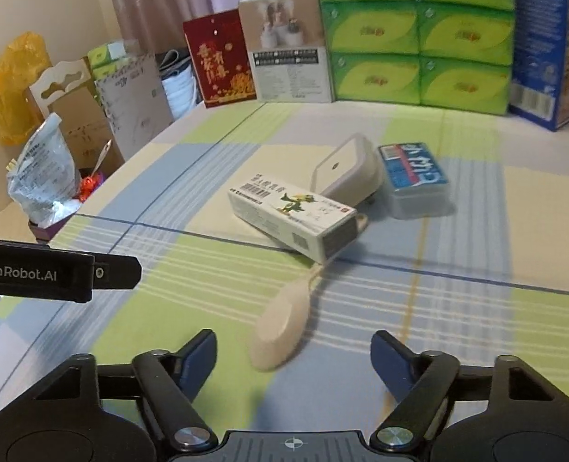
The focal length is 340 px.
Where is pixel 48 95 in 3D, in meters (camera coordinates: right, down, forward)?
(-0.936, -0.553, 1.066)

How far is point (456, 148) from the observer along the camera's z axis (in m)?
0.355

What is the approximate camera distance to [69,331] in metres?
0.248

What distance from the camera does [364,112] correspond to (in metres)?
0.464

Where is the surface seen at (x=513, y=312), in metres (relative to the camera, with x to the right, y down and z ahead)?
(0.155, 0.053, 0.192)

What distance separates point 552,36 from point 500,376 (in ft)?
1.519

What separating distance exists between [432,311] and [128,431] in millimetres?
203

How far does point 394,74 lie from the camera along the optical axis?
0.441 meters

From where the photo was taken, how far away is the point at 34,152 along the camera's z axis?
85.6 centimetres

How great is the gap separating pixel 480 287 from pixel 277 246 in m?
0.162

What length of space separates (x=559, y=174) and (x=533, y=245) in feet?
0.463

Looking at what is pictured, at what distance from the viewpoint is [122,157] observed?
104.6 cm

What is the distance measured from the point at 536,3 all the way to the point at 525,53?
80 mm

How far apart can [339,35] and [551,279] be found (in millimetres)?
405

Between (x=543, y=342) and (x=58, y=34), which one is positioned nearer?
(x=543, y=342)

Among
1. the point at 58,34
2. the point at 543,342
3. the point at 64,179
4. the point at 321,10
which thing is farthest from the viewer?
the point at 58,34

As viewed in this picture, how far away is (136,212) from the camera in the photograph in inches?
14.47

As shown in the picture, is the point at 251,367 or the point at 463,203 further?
the point at 463,203

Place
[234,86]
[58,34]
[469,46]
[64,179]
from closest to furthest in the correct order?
[469,46], [234,86], [64,179], [58,34]

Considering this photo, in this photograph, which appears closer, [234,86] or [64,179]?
[234,86]

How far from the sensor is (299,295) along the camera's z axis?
21.3cm

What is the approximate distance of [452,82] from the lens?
409 millimetres

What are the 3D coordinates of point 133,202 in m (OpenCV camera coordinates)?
(-0.181, -0.036, 0.387)
